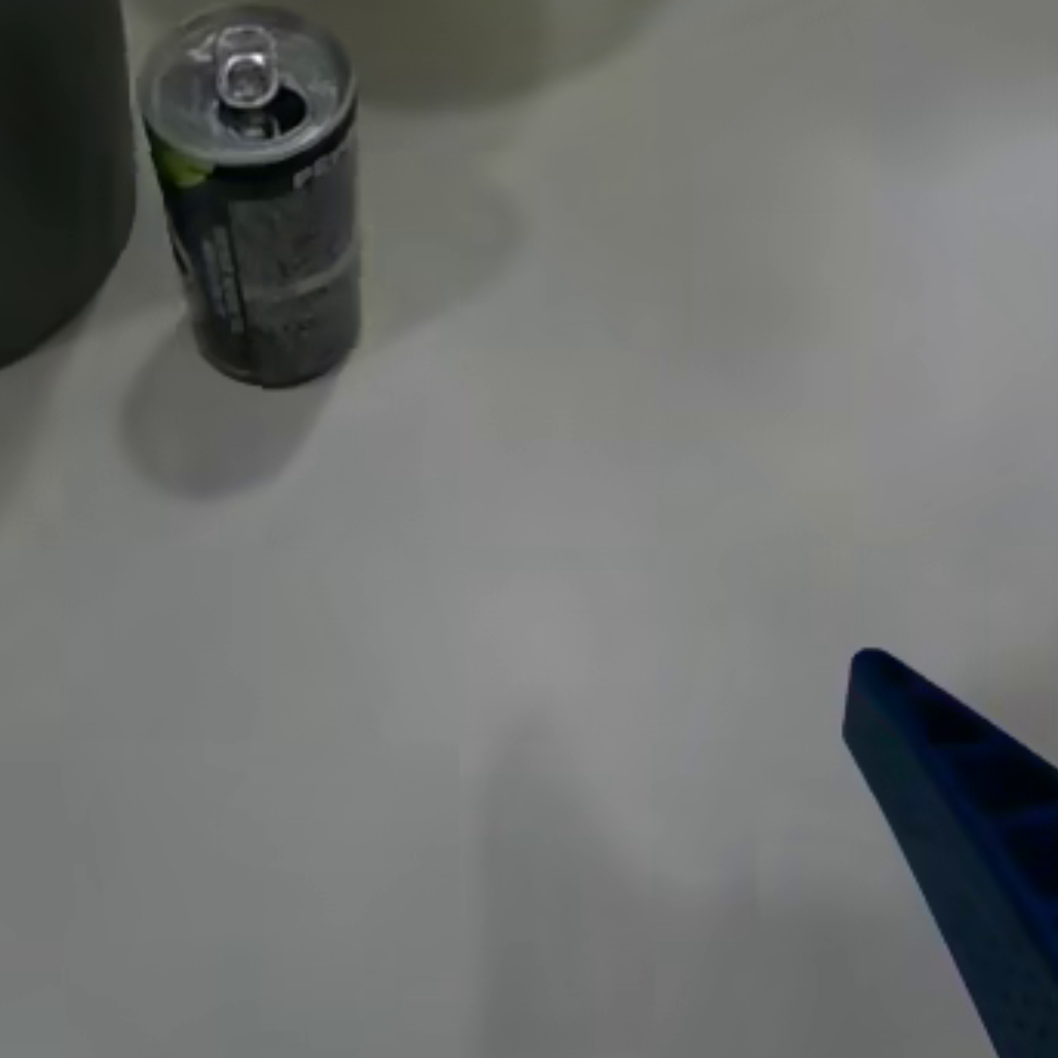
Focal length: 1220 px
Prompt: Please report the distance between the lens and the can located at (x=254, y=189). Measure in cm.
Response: 28.4 centimeters

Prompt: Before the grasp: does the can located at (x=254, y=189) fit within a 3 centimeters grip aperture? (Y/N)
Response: N

